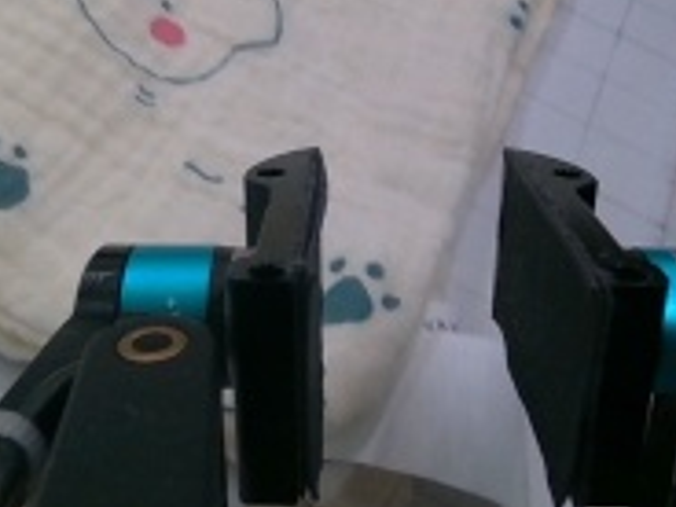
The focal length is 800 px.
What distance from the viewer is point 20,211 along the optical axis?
5.66 inches

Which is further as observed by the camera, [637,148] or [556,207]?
[637,148]

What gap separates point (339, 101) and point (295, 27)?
2.4 cm

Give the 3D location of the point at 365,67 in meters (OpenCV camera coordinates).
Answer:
(0.006, -0.044, 0.185)

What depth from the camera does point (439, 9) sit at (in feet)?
0.667

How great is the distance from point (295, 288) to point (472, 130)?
12.0cm

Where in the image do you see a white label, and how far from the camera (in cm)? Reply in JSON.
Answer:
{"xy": [439, 431], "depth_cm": 14.0}

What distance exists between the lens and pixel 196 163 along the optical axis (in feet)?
0.523

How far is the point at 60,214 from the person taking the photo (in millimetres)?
146

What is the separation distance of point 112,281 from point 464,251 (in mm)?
97

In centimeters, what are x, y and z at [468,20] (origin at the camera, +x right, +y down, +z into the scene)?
(3.4, -6.1, 20.3)

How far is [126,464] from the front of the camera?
5.5cm

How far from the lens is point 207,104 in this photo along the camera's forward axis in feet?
0.552

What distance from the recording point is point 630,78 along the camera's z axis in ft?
0.675

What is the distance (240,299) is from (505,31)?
155 millimetres

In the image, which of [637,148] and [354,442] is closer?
[354,442]

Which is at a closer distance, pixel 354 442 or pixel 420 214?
pixel 354 442

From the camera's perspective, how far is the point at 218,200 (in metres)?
0.156
